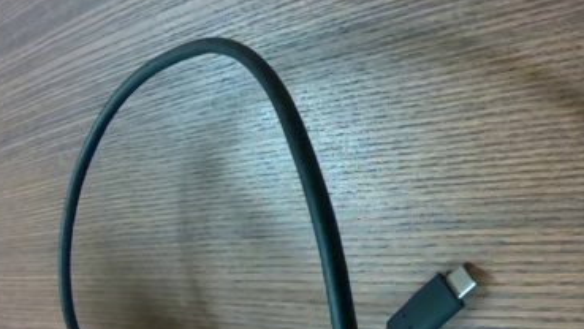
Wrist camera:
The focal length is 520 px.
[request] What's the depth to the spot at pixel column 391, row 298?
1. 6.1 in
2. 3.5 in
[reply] 1
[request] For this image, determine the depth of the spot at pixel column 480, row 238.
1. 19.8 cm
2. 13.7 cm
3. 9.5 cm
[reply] 2
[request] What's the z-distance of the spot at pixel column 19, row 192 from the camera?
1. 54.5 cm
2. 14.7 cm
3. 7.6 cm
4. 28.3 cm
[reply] 4
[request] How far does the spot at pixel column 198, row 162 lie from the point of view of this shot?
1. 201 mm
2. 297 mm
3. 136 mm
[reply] 1
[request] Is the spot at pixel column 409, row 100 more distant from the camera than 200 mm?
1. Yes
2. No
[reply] 2
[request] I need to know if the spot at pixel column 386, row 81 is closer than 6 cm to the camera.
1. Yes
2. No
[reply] 2
